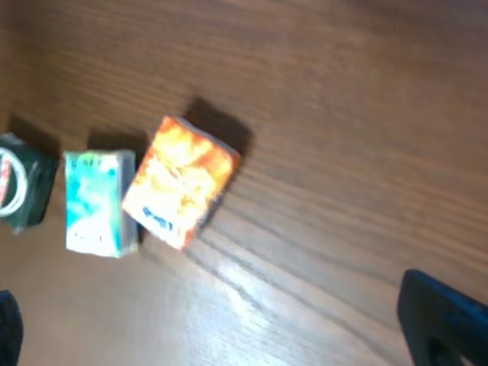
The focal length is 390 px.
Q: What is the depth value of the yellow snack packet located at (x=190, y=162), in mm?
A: Approximately 244 mm
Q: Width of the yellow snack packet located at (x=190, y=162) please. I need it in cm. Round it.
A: Approximately 5 cm
